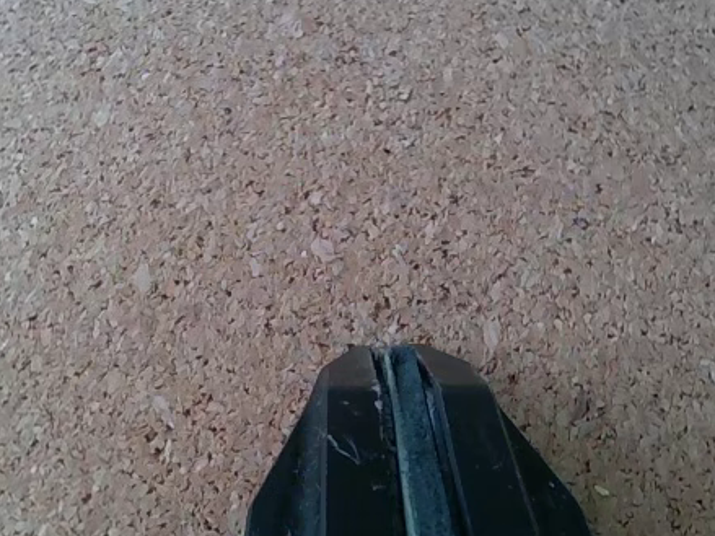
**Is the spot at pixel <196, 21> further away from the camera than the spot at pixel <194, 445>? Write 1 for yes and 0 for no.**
1

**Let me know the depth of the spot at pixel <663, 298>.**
0.109m

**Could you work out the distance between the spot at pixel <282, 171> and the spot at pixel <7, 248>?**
0.055m

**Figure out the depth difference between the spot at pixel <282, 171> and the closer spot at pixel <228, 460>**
0.023m

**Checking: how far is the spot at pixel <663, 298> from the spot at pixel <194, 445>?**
0.081m

